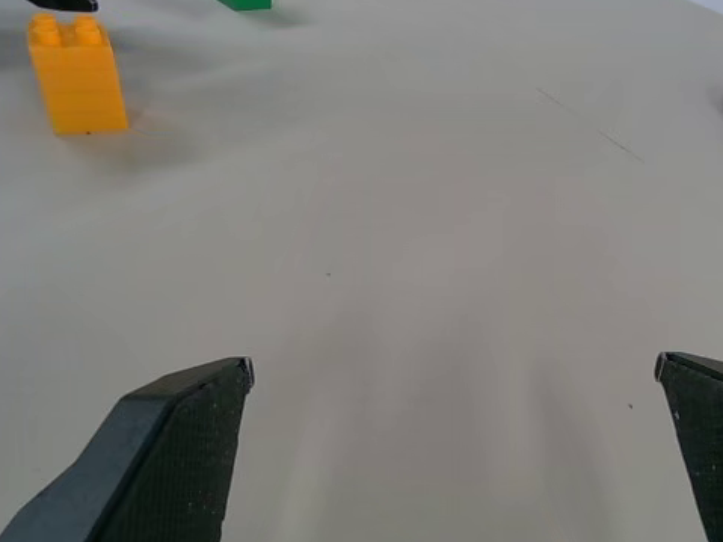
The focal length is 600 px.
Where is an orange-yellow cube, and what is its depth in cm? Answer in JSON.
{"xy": [71, 55], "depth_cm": 23.2}
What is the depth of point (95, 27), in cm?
24.0
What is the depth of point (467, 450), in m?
0.177
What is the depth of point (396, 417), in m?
0.181
